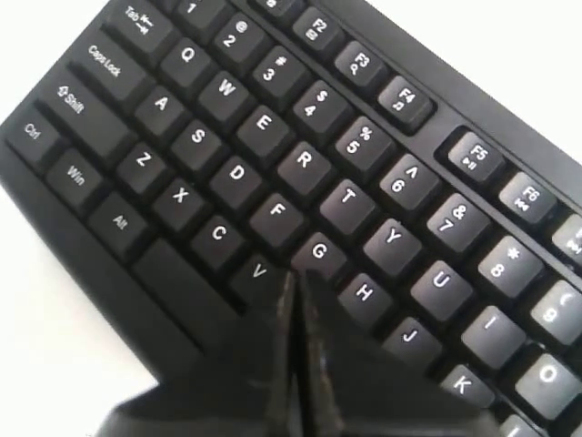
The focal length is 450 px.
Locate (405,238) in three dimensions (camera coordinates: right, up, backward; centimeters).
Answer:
(3.6, -1.2, -14.1)

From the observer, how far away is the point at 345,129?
5.85 inches

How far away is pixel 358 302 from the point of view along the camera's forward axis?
141mm

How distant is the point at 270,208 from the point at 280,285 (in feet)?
0.159

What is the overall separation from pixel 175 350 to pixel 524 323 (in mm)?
111

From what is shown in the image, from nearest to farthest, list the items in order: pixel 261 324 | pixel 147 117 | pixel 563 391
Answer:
pixel 261 324 → pixel 563 391 → pixel 147 117

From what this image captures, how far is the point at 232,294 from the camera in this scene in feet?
0.490

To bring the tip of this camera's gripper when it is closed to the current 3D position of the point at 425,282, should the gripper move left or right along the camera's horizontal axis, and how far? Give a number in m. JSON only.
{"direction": "right", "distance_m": 0.040}

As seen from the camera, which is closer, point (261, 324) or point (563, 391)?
point (261, 324)

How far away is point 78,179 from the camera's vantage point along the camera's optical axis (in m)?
0.163

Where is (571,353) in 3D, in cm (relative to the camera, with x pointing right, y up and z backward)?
(8.1, -4.4, -13.0)

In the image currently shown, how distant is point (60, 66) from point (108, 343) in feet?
0.349

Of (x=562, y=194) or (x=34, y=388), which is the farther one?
(x=34, y=388)

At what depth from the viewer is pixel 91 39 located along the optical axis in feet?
0.550

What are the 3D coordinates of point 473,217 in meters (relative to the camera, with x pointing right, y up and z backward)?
(0.056, -0.005, -0.138)

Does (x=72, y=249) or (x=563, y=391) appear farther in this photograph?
(x=72, y=249)

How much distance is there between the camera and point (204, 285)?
5.92 inches

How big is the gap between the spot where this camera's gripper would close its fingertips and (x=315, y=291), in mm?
23

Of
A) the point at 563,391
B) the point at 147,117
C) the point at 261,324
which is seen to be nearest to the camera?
the point at 261,324

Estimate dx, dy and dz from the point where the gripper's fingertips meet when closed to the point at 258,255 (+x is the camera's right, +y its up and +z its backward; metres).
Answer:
(-0.012, 0.015, -0.028)

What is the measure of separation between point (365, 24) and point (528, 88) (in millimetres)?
64

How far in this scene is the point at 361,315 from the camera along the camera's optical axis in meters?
0.140

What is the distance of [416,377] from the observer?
0.222 feet

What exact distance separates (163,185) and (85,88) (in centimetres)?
4.8

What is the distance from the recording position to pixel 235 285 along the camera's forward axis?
14.8 centimetres

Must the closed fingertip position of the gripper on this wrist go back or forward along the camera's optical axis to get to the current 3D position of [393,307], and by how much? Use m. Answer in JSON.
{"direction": "forward", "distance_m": 0.020}

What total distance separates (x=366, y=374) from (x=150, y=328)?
10.8cm
